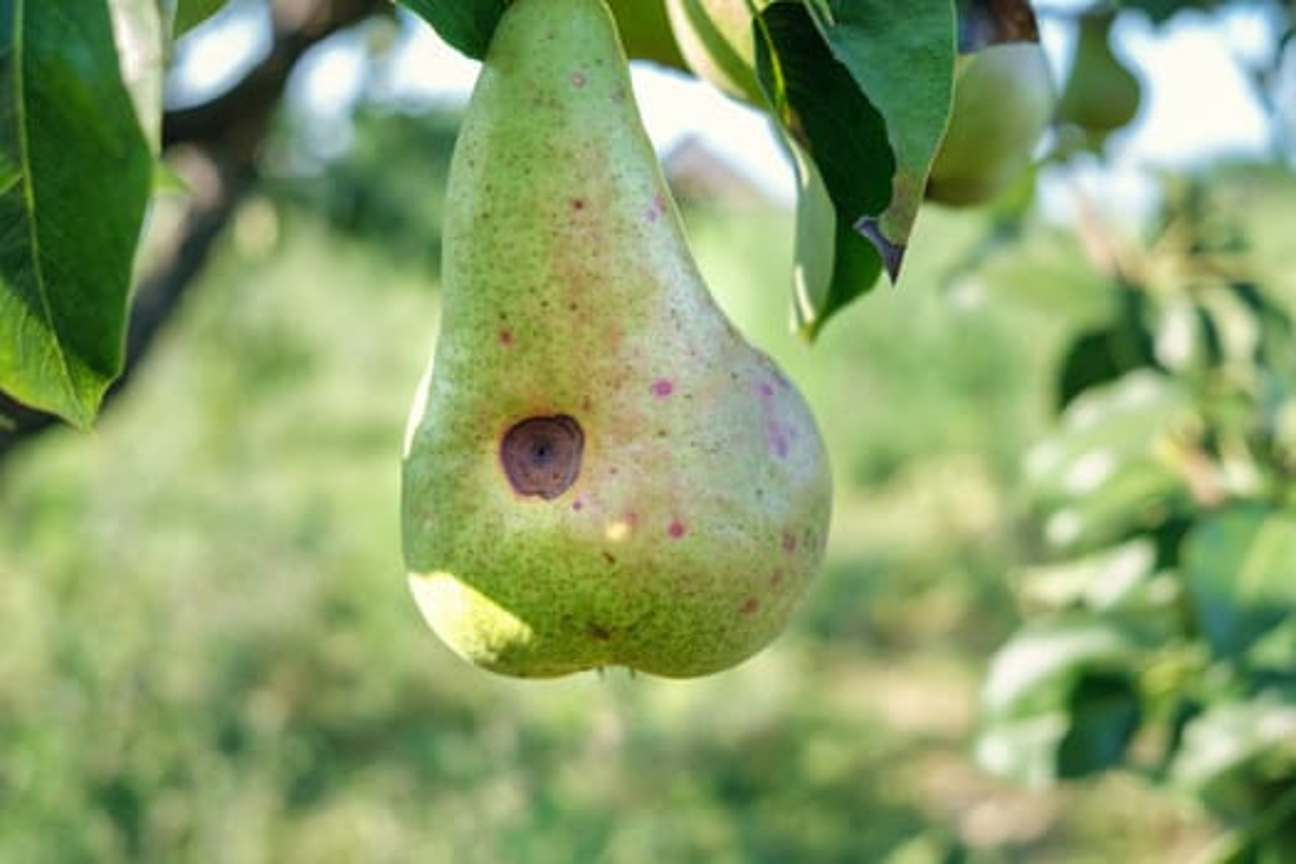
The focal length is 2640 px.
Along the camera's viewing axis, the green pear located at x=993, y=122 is 55 cm out.
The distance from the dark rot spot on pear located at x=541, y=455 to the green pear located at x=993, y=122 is 15 cm.
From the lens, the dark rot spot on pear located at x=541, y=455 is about 44 cm away.
